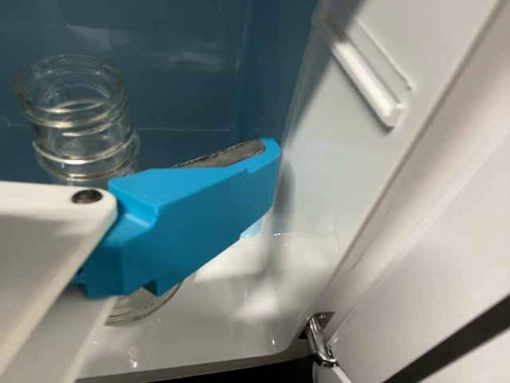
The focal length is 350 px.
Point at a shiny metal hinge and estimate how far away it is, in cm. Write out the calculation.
Pixel: (323, 355)
Edges: (317, 314), (322, 365)
Size in the image = √((322 - 317)² + (365 - 314)²) = 51 px
Physical size ≈ 2.5 cm
Distance = focal length × physical size / size in the image = 350 × 2.5 / 51 = 17.2 cm
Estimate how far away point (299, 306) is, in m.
0.180
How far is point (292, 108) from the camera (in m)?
0.174
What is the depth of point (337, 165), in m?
0.132
